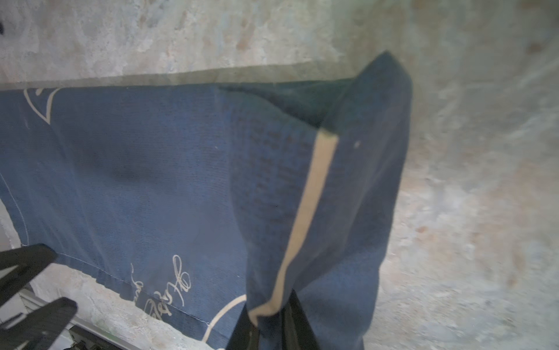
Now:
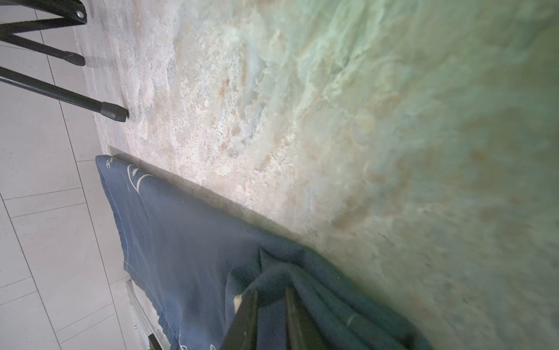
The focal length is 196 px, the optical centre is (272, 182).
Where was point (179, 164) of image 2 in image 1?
[91, 62]
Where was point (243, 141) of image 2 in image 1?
[160, 6]
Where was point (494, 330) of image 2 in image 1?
[315, 66]
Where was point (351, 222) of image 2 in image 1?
[247, 39]
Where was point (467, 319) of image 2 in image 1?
[306, 68]
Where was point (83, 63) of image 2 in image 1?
out of view
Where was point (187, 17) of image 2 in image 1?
out of view
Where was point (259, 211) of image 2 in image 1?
[183, 68]
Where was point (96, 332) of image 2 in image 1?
out of view
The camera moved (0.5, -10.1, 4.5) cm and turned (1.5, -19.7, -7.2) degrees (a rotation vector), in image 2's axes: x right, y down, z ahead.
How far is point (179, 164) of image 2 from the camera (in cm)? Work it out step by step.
Same point in image 1: (91, 62)
Lens distortion: small, but non-square pixels can throw off triangulation
Depth ≈ 18.9 cm
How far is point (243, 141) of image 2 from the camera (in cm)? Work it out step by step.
Same point in image 1: (160, 6)
Lens distortion: small, but non-square pixels can throw off triangulation
Depth ≈ 12.1 cm
